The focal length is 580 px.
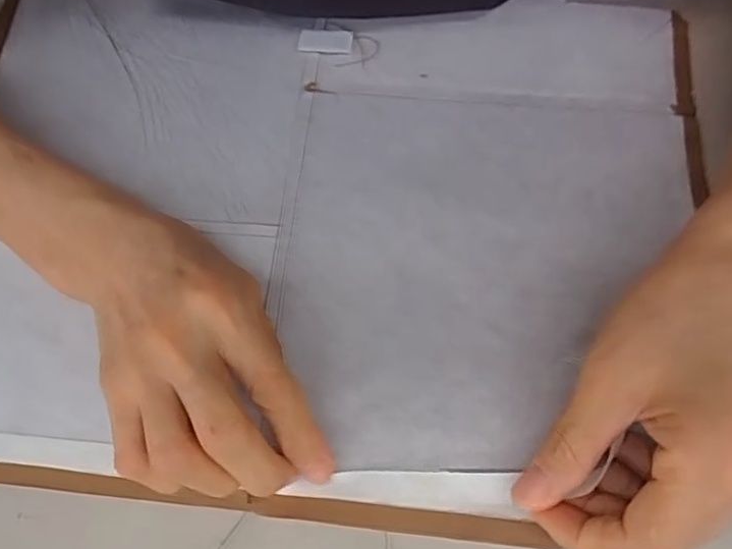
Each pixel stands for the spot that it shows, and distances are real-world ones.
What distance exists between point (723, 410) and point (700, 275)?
4.9 cm

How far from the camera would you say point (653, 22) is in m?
0.363

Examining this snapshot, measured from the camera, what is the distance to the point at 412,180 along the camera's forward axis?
31.8 centimetres

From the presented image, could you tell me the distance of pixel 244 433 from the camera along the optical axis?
0.204 m

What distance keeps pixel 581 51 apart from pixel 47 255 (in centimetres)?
31.9

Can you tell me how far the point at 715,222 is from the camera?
218 millimetres

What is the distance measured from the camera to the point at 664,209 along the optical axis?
30.3cm

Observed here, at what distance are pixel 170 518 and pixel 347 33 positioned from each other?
11.15 inches

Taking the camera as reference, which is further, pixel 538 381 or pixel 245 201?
pixel 245 201

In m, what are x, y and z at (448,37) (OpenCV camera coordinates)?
(0.051, -0.146, 0.358)

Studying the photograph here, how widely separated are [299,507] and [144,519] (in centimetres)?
6.5

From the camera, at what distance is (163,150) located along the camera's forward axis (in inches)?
12.85

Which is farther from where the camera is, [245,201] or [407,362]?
[245,201]

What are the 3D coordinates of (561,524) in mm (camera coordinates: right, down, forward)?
(72, 92, 216)

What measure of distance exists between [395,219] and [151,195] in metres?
0.132

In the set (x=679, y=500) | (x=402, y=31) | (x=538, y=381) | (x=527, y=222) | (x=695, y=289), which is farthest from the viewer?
(x=402, y=31)

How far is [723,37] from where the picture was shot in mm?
352

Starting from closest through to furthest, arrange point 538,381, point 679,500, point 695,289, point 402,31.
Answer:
point 679,500 → point 695,289 → point 538,381 → point 402,31

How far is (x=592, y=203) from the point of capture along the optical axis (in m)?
0.305

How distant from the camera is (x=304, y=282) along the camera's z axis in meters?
0.286

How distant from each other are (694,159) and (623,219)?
0.059 meters

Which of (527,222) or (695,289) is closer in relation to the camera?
(695,289)

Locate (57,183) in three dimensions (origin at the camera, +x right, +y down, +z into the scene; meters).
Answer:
(-0.143, -0.042, 0.261)
